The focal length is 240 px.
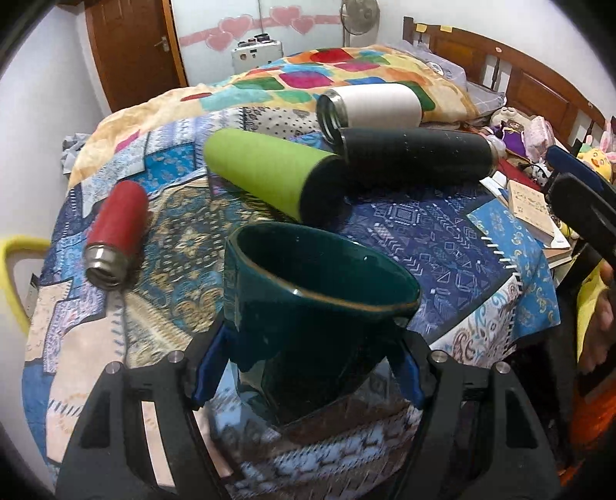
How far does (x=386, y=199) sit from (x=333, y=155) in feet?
0.277

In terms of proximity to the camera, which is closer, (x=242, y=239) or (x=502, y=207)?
(x=242, y=239)

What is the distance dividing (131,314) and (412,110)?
1.331 ft

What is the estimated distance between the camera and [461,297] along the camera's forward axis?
15.4 cm

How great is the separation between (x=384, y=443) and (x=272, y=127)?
1.846 feet

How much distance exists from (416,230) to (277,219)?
129 millimetres

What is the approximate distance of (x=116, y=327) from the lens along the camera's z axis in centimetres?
15.6

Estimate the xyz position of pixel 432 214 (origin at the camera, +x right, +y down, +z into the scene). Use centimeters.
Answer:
(12.5, -3.4, 21.6)

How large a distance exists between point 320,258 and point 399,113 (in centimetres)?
25.5

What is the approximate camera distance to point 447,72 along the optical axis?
78.1 centimetres

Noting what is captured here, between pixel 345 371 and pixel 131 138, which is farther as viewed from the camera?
pixel 131 138

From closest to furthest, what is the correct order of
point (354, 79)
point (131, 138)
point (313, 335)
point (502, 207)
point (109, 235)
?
point (313, 335)
point (109, 235)
point (502, 207)
point (131, 138)
point (354, 79)

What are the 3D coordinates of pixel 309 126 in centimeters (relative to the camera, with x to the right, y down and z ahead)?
(0.1, -28.8, 51.0)

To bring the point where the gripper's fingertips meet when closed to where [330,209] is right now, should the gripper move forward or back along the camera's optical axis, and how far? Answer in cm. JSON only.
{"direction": "forward", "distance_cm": 7.5}

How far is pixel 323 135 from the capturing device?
1.042 feet

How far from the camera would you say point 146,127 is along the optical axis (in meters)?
0.430

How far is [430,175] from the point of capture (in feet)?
0.715

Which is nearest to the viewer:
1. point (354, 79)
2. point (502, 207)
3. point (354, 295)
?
point (354, 295)

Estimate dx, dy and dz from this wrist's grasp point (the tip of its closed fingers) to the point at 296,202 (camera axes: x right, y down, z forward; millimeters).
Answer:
(-9, -68, 43)

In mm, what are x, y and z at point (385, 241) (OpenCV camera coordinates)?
(65, -5, 197)

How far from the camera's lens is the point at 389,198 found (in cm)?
23.1

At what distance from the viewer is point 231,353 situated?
0.090 meters

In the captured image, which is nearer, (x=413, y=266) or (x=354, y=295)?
(x=354, y=295)

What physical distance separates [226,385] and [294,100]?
24.36 inches

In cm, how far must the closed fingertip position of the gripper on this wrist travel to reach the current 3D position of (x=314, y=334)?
6.6

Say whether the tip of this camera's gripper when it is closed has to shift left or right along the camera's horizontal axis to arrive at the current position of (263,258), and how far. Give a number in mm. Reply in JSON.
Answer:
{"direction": "left", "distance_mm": 22}

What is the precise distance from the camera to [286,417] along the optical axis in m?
0.090
